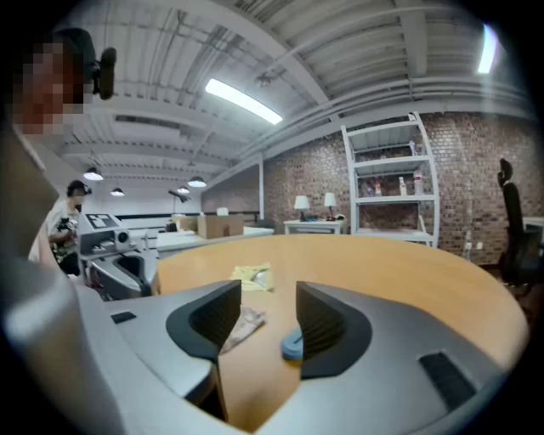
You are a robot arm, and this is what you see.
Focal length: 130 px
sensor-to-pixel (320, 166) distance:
7.1 feet
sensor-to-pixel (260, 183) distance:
10.5 feet
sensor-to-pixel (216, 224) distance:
2.3 feet
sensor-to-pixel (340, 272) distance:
0.9 feet
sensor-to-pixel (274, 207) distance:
9.7 feet
